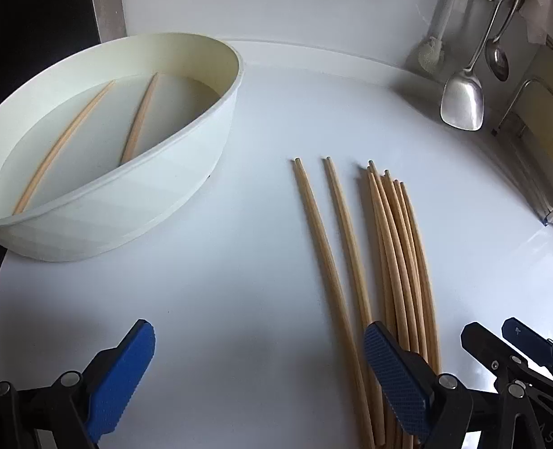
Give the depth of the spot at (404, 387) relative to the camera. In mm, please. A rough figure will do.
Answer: approx. 72 mm
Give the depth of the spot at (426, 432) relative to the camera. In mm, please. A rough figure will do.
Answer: approx. 52 mm
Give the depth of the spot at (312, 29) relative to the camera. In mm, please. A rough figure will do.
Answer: approx. 336 mm
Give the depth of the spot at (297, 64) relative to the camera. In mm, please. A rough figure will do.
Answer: approx. 374 mm
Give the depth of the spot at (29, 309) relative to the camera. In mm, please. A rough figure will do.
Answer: approx. 139 mm
